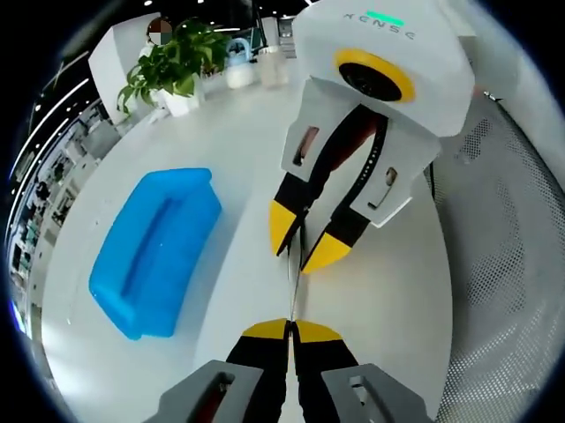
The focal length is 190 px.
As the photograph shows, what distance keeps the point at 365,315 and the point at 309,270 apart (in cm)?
5.9

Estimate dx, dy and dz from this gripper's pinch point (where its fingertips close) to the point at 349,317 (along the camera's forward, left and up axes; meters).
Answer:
(0.012, -0.040, -0.011)

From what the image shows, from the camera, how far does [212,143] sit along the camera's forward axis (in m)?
0.29

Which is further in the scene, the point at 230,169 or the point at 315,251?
the point at 230,169

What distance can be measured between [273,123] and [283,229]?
0.816 feet

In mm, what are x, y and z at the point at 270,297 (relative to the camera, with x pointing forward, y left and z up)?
(143, 18, -56)

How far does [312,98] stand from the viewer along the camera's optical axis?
0.09 metres

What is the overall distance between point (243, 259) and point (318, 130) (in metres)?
0.12

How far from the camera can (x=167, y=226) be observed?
19.3 centimetres

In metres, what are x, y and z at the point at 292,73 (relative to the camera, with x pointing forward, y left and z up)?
(0.552, 0.000, 0.615)

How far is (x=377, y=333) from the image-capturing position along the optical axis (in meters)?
0.12

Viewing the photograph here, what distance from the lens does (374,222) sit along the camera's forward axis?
0.10 meters

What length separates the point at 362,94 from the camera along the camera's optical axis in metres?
0.07

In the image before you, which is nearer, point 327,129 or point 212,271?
point 327,129

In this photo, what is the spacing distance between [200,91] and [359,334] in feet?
2.38

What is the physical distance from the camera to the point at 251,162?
23.7 cm

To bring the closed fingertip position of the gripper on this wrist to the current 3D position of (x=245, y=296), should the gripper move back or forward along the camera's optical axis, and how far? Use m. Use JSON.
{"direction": "forward", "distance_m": 0.030}

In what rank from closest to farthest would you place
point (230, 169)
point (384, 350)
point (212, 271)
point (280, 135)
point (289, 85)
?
point (384, 350) < point (212, 271) < point (230, 169) < point (280, 135) < point (289, 85)

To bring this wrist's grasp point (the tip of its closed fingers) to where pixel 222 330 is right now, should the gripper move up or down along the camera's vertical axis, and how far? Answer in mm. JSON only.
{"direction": "down", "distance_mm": 26}

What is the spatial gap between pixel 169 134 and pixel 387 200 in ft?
1.71

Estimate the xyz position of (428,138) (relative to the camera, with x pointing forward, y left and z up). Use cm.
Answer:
(6.9, -7.0, 4.6)

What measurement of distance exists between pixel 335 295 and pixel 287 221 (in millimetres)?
70

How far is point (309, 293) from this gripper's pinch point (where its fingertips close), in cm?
2.9

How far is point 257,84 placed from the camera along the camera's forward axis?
496 millimetres

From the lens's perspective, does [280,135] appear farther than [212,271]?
Yes

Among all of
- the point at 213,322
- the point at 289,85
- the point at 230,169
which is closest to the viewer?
the point at 213,322

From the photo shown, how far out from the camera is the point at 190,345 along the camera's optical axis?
12.2cm
